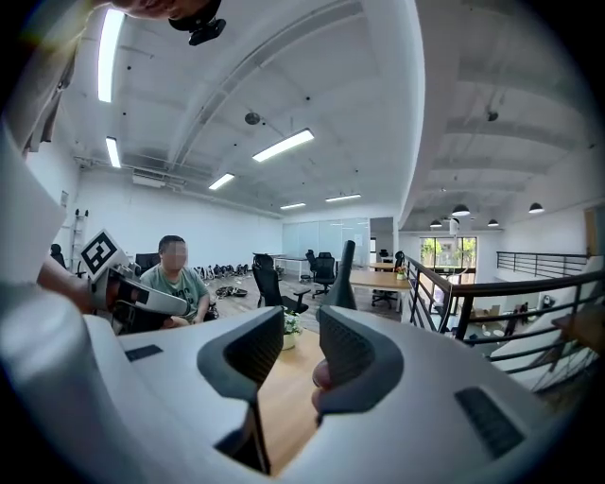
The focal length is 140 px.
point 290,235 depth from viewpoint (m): 6.46
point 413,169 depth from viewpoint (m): 1.37
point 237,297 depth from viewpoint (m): 2.99
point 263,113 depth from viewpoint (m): 2.09
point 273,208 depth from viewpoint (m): 6.40
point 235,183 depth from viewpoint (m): 4.98
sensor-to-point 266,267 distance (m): 1.47
